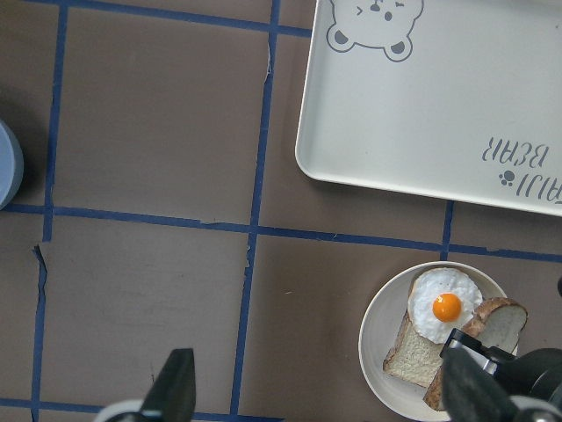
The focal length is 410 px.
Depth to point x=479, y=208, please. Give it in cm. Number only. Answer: 51
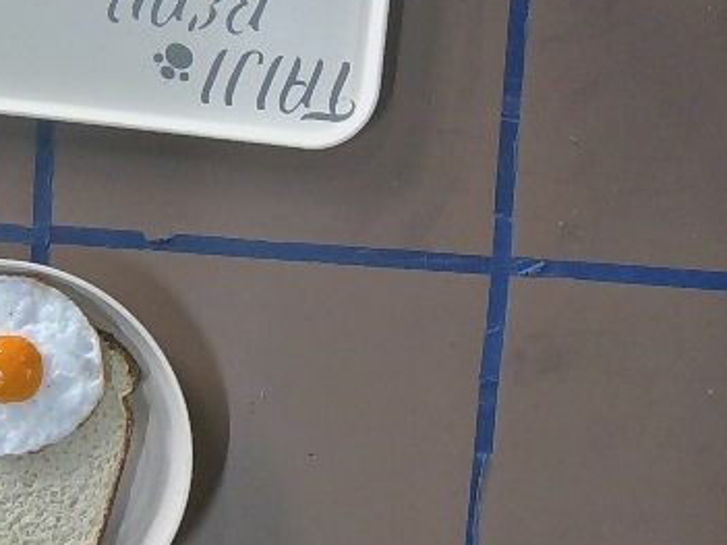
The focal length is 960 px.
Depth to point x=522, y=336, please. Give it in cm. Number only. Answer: 51
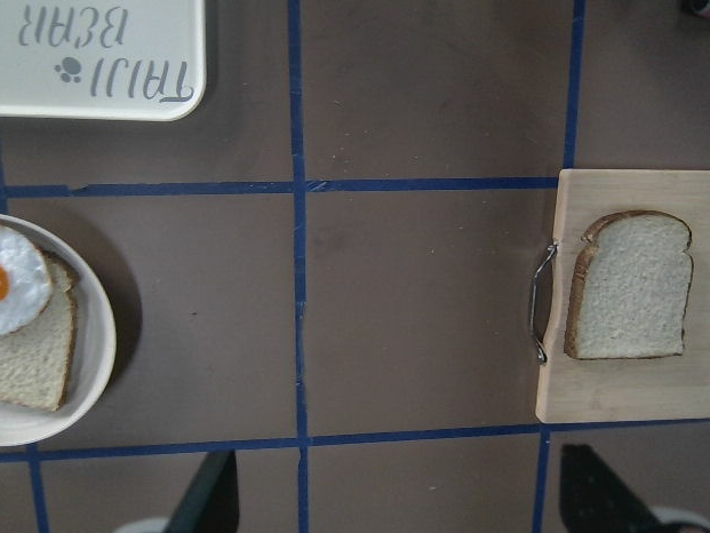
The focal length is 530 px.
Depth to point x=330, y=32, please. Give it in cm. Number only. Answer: 43
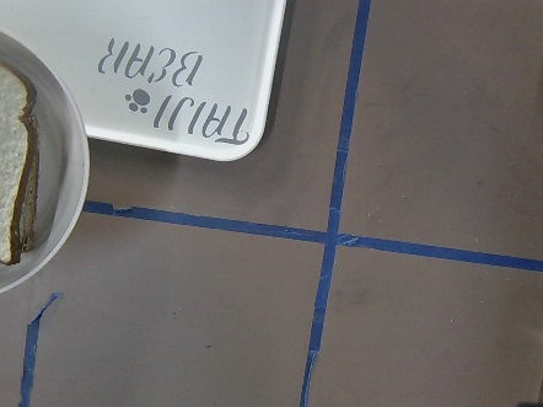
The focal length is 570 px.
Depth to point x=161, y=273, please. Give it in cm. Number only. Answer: 49
